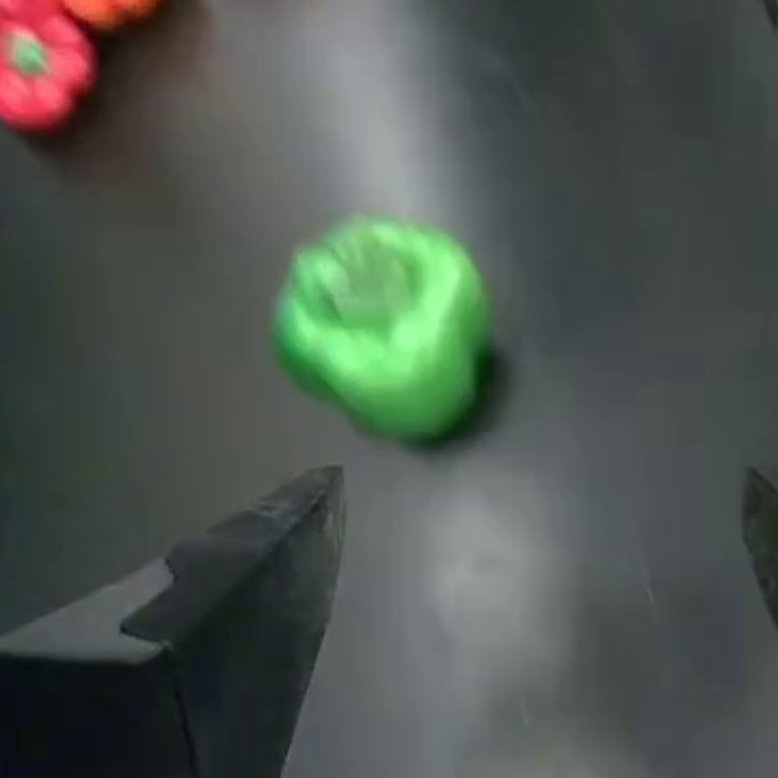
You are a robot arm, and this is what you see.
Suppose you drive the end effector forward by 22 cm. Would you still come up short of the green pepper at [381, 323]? no
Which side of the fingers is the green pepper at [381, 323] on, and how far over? Roughly 4.9 cm left.
